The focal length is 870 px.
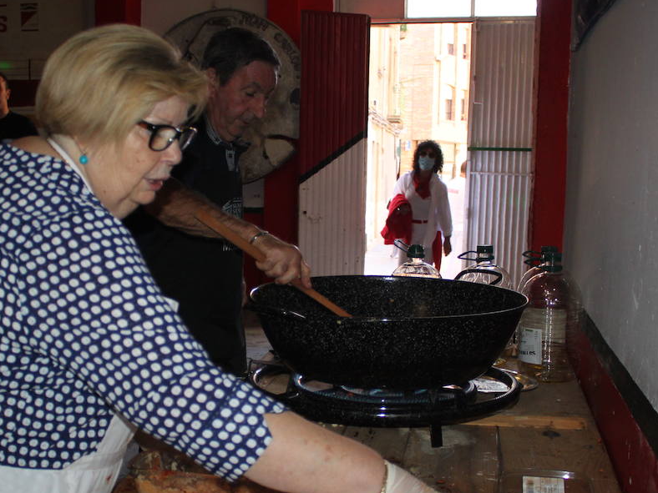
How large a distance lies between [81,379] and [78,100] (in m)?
0.42

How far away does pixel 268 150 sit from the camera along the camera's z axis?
786 centimetres

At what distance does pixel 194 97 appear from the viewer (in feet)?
4.58

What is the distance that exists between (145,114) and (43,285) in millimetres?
328

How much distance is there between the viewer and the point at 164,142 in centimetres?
136

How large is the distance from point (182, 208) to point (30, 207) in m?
1.22

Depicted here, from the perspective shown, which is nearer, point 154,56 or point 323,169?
point 154,56

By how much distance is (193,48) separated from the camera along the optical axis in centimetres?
796

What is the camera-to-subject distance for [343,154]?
7836 millimetres

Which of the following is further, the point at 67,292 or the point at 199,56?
the point at 199,56

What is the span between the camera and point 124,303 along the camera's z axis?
1.12m

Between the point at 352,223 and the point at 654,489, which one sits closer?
the point at 654,489

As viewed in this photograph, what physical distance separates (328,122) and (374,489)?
671cm

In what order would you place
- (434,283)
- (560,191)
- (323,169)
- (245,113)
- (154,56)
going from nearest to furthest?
1. (154,56)
2. (434,283)
3. (245,113)
4. (560,191)
5. (323,169)

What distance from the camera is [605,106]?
2.55 meters

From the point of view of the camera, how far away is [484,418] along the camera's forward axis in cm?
205

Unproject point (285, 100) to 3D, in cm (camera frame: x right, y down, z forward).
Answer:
(-39, -128, 779)

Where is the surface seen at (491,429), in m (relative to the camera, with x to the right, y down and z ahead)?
(0.37, 0.42, 2.03)

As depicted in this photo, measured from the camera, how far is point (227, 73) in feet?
9.95

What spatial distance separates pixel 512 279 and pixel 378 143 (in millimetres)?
8966

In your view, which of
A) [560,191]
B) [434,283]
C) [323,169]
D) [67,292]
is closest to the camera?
[67,292]

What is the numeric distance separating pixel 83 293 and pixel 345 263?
6.89 metres

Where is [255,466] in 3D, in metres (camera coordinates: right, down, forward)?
(-0.10, 0.30, 1.16)
